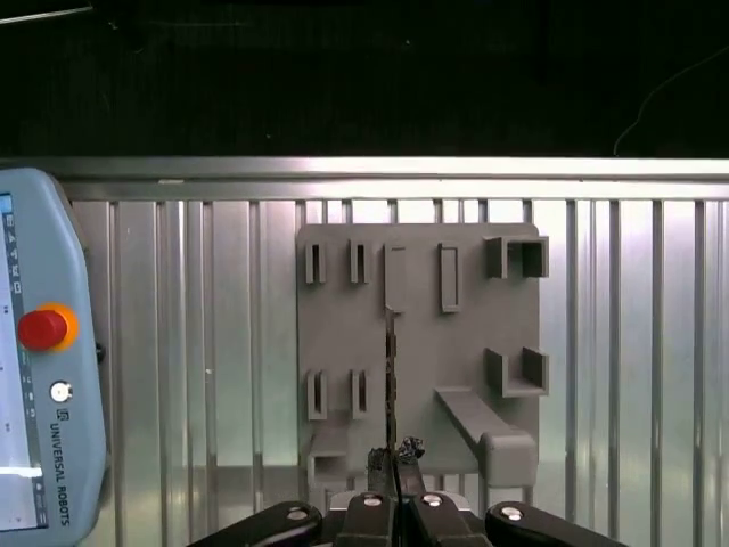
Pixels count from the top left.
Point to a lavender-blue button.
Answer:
I don't see the lavender-blue button anywhere in the frame.
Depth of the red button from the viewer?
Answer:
The depth is 12.6 inches.
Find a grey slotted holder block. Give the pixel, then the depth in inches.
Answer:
456,343, 15.2 inches
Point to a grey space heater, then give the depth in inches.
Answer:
I'd need a view that shows the grey space heater, and this one doesn't.
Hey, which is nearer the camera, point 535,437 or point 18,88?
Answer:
Closer: point 535,437
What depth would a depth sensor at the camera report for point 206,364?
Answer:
It's 15.2 inches away.
